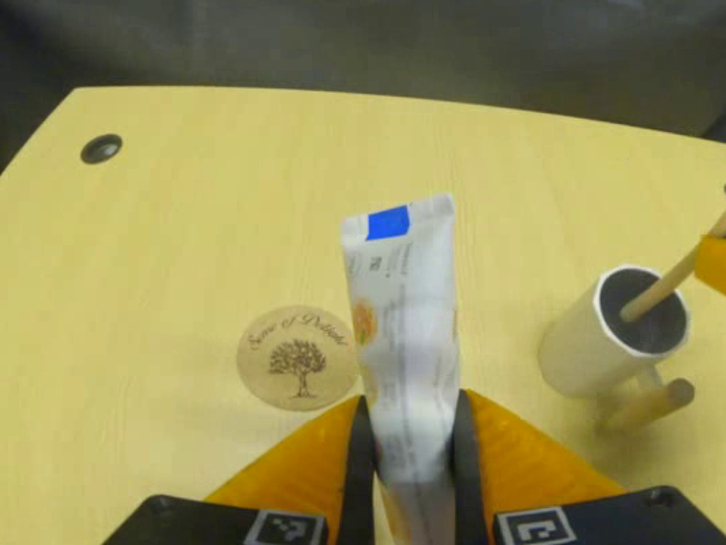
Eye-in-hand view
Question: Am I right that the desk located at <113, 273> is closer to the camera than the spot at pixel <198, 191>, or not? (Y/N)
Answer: Y

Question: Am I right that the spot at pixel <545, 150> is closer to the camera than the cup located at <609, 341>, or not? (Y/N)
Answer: N

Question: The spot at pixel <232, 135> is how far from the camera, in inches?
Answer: That's 20.6 in.

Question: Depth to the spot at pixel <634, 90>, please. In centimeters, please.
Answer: 62.3 cm, roughly.

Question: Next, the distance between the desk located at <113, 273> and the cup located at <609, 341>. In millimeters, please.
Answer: My estimate is 442 mm.

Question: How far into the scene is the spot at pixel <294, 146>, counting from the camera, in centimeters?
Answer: Around 51.6 cm.

